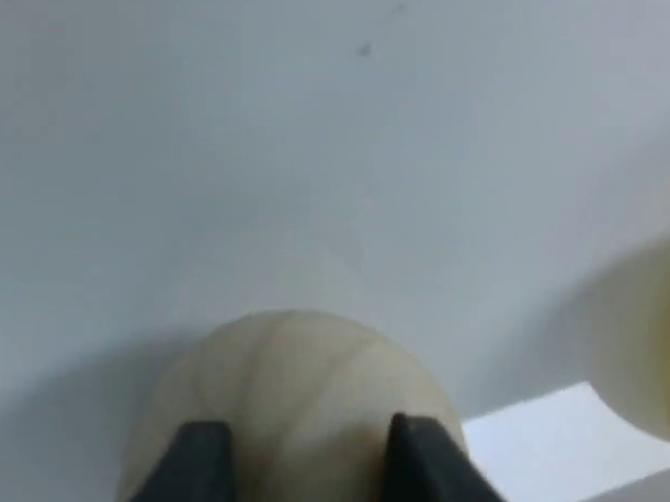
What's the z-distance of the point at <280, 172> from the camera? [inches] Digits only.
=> 5.5
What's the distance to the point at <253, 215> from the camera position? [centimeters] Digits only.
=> 14.0
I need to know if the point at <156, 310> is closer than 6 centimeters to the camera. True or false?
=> False
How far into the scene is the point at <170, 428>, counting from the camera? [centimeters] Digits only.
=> 12.6
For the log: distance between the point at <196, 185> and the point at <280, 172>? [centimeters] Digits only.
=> 1.2
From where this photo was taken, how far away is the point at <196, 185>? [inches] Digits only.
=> 5.4
